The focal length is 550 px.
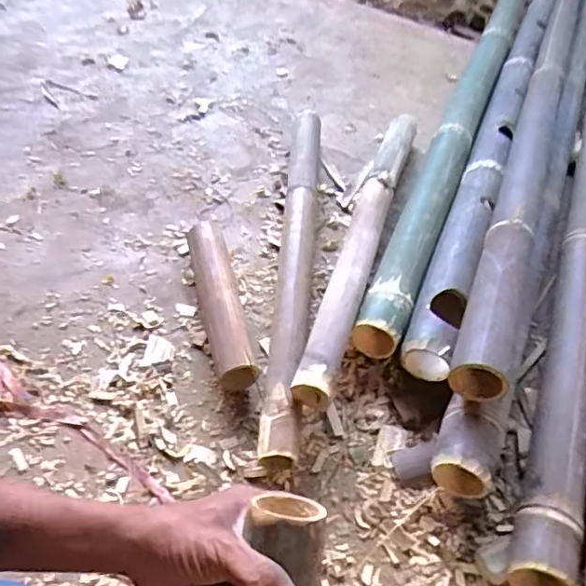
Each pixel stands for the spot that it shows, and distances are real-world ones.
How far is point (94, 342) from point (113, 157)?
351 mm

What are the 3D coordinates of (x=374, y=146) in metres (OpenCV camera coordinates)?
(0.141, -0.253, 0.988)

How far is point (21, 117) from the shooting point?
2.969 ft

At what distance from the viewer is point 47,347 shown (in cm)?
65.1

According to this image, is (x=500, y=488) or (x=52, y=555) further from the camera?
(x=500, y=488)

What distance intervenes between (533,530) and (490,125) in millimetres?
701

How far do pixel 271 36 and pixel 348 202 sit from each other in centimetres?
51.9

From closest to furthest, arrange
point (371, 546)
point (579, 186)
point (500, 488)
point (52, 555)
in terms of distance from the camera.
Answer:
point (52, 555) < point (371, 546) < point (500, 488) < point (579, 186)

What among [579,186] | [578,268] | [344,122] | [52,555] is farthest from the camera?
[344,122]

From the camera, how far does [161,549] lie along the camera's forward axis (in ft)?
1.187

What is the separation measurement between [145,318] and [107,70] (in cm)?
55.1

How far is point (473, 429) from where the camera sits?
58.2cm

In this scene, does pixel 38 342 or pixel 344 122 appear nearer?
pixel 38 342

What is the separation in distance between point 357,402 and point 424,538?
169mm

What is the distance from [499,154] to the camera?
3.063 feet

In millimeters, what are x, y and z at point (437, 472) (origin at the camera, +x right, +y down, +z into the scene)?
(152, 191, 577)

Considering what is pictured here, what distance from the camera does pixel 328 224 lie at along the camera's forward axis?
0.868 m

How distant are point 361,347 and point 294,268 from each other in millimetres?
136

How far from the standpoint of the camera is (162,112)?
0.977 meters

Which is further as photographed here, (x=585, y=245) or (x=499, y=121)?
(x=499, y=121)

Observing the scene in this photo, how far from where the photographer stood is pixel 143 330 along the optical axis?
0.691 m

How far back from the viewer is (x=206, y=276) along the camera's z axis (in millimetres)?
723

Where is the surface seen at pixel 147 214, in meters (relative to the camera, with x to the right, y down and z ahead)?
(-0.221, -0.118, 0.826)
